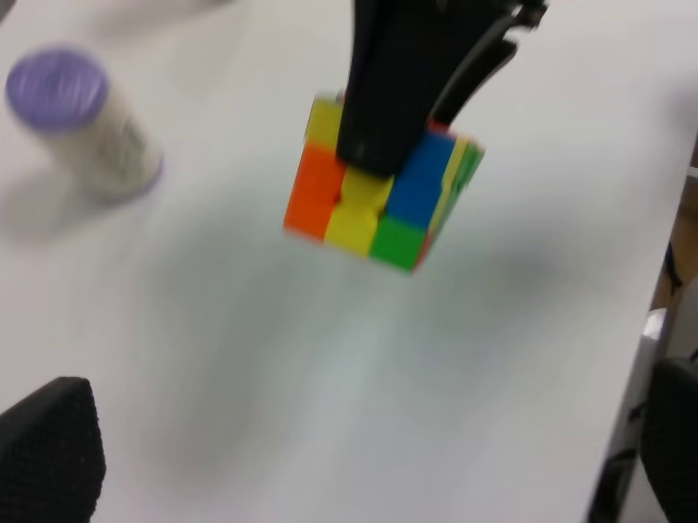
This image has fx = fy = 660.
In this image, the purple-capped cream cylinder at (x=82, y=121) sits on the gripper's left.
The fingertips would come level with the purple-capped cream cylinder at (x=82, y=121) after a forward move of 0.310 m.
